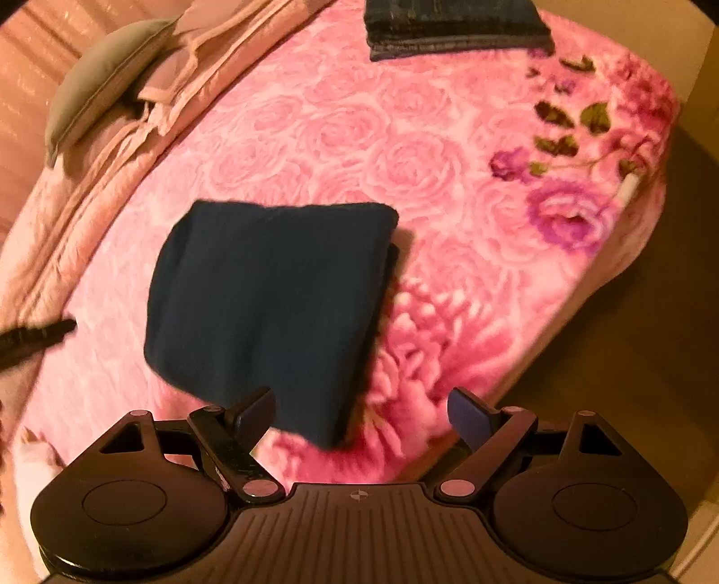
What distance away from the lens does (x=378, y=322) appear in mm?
347

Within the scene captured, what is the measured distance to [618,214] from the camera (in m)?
0.28

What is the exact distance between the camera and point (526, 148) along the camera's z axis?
0.34 metres

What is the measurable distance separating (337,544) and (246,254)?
0.36 m

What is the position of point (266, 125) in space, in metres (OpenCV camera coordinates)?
(-0.149, -0.323, 0.515)

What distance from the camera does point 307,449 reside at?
0.34 meters

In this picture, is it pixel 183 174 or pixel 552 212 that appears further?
pixel 183 174

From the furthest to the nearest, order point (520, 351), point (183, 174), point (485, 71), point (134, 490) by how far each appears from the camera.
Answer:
point (183, 174)
point (485, 71)
point (520, 351)
point (134, 490)

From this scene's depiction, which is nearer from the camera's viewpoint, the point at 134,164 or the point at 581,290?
the point at 581,290

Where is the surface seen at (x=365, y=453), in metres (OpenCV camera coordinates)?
(0.014, 0.151, 0.320)

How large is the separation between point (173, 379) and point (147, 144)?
0.53 meters

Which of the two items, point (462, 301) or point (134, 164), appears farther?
point (134, 164)

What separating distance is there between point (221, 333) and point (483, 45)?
57.2 centimetres

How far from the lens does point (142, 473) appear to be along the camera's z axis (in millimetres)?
53

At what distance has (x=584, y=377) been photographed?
2.256 ft

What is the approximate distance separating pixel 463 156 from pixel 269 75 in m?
0.48

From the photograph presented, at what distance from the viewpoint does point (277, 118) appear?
50.9cm

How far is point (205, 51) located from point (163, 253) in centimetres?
48.9

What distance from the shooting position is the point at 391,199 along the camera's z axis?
0.38 m

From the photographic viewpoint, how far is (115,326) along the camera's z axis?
0.53m

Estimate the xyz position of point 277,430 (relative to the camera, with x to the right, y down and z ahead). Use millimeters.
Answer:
(-83, 137, 349)

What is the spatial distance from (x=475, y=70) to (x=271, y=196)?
37.3cm

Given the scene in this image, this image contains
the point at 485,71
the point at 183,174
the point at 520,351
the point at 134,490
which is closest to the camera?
the point at 134,490
